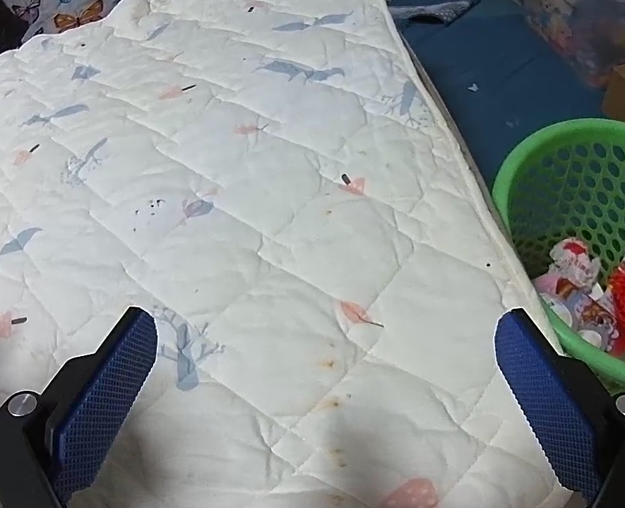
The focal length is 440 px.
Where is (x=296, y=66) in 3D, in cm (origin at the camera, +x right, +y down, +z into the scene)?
(-1.6, -17.7, 38.7)

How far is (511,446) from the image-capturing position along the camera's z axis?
17.9 centimetres

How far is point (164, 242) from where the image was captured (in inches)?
11.02

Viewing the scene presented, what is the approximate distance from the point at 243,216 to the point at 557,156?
0.952ft

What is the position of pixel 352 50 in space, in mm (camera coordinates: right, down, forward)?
(39, -199, 393)

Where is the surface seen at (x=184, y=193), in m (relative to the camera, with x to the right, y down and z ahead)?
(-0.093, -0.042, 0.305)

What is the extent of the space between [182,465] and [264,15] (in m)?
0.485

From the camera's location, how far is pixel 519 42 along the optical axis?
90.3 centimetres

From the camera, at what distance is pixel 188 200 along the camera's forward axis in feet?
0.985

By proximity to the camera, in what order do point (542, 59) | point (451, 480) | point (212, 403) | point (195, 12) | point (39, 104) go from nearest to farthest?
point (451, 480)
point (212, 403)
point (39, 104)
point (195, 12)
point (542, 59)

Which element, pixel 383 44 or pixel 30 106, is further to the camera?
pixel 30 106

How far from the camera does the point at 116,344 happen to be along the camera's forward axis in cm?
9.4

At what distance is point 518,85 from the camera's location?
802mm

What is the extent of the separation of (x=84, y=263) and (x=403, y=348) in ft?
0.720

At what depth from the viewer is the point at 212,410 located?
0.210 meters

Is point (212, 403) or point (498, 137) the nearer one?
point (212, 403)

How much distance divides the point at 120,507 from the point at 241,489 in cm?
6.8

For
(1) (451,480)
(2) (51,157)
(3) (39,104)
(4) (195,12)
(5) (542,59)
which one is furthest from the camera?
(5) (542,59)

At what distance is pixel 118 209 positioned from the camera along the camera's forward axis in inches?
12.03

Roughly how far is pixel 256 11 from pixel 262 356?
0.439m

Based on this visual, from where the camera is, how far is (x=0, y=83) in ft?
1.672

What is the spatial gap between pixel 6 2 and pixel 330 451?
2.027m

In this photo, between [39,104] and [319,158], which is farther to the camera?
[39,104]
